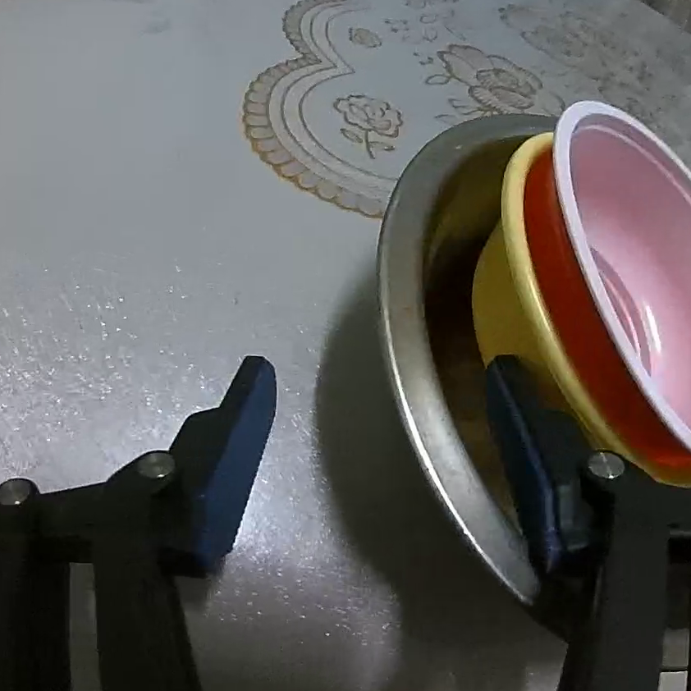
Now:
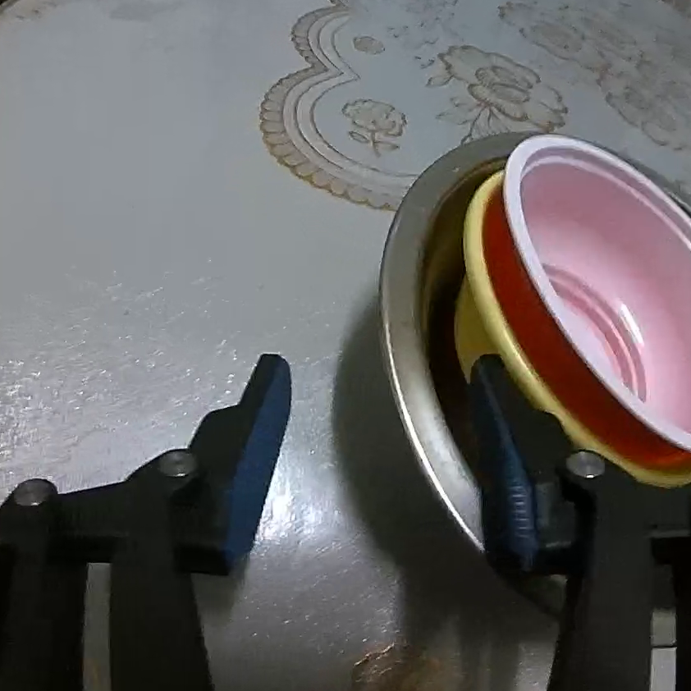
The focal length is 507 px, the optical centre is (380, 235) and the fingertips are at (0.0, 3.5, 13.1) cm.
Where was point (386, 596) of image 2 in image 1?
[376, 614]
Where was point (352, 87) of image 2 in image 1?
[345, 81]
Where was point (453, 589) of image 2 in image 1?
[449, 611]
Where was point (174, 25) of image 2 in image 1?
[163, 6]
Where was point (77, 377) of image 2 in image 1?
[45, 377]
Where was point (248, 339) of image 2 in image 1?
[229, 340]
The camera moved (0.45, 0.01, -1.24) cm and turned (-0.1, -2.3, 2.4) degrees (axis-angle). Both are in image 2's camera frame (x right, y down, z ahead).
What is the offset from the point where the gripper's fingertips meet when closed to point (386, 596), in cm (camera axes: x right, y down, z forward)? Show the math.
Match in image 1: (376, 614)
Lens distortion: too large to triangulate
Estimated depth ≈ 11.4 cm
Right of the camera ≈ 0.2 cm
Down from the camera ≈ 10.0 cm
Offset = (right, down, depth) - fingertips = (0.2, 10.0, 11.4) - (0.0, 3.5, 13.1) = (0.2, 6.5, -1.7) cm
Between the fingers? no
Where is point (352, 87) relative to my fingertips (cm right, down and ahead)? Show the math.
Match in image 1: (345, 81)
Lens distortion: small
Corrected for the turn = (345, 81) rotated by (0.1, 2.3, -2.4) degrees = (359, 82)
Disparity in x = 359 - 352 = 7 px, too small to triangulate
Estimated depth ≈ 26.5 cm
Right of the camera ≈ -1.5 cm
Down from the camera ≈ -8.0 cm
Offset = (right, down, depth) - fingertips = (-1.5, -8.0, 26.5) - (0.0, 3.5, 13.1) = (-1.5, -11.5, 13.4) cm
Between the fingers? no
